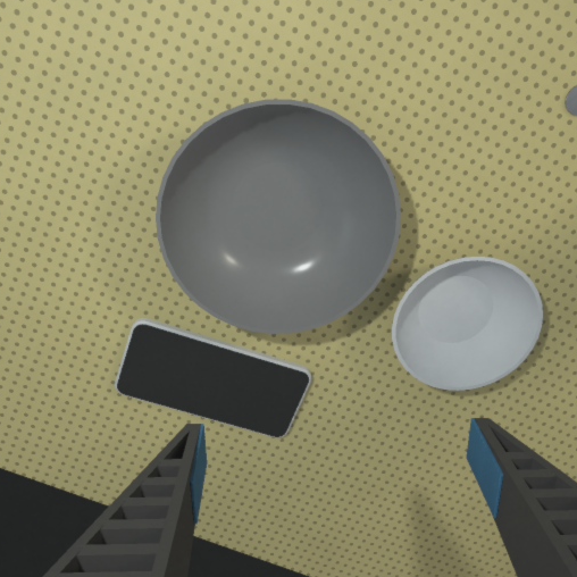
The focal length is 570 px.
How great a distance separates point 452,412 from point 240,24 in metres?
0.359

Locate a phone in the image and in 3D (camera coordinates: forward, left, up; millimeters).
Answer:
(211, 378), at (475, 63, -75)

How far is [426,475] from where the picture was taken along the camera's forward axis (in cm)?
53.6

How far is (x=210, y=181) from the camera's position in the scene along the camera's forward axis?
40.5 centimetres

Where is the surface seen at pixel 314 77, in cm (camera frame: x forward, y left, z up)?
(38.9, -1.7, 14.4)

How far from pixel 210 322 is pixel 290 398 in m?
0.094

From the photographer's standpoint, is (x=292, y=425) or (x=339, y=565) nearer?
(x=292, y=425)

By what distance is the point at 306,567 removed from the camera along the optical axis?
58.0 cm

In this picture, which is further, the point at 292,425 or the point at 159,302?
the point at 292,425

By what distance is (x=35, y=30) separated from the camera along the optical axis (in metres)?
0.371

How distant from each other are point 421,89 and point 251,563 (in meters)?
1.454

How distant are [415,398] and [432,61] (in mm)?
273

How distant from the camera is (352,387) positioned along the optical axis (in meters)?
0.494

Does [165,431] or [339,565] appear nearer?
[165,431]

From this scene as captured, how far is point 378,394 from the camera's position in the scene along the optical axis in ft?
1.632

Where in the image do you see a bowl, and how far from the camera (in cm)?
(277, 216), 42.4 cm

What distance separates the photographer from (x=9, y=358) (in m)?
0.470

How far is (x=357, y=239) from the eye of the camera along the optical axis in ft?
1.374

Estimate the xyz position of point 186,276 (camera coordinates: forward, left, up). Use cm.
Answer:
(40.3, 7.2, 0.8)
